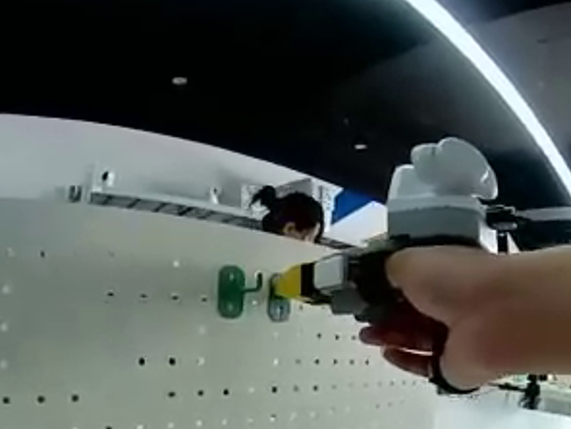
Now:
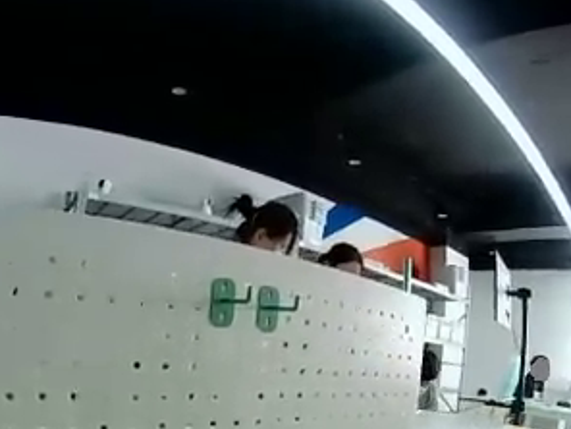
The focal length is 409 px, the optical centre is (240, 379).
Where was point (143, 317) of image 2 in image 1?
[147, 311]
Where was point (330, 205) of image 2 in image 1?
[337, 190]
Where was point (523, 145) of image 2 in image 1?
[530, 125]
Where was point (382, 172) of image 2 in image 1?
[390, 156]
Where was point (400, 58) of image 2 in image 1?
[401, 40]
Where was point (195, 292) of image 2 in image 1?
[202, 282]
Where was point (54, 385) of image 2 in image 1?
[55, 387]
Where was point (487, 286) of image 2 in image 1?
hidden
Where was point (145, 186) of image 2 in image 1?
[150, 177]
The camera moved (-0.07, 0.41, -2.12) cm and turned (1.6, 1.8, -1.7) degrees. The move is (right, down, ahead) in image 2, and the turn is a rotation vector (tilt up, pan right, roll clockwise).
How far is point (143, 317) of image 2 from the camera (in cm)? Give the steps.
In image 1: (147, 311)
Lens distortion: small
Without the rotation = (147, 311) rotated by (-1.6, -1.8, 1.7) degrees = (136, 319)
Parallax in x = 136 − 143 = -7 px, too small to triangulate
Depth ≈ 32.3 cm
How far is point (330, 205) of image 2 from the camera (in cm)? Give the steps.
In image 1: (337, 190)
Lens distortion: too large to triangulate
Depth ≈ 371.0 cm
